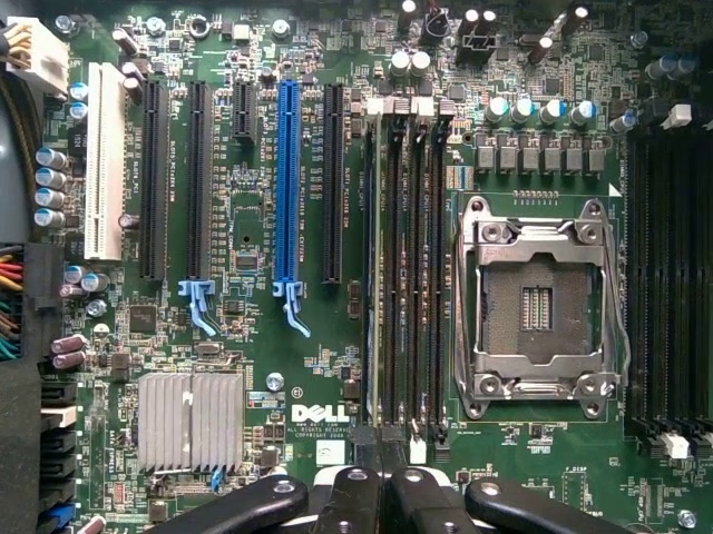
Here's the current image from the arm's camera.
the empty processor socket at pixel (540,296) depth from viewpoint (inches) = 8.1
the ram at pixel (372,268) depth from viewpoint (inches) = 7.9
range to the spot at (116,207) (inches) = 7.8
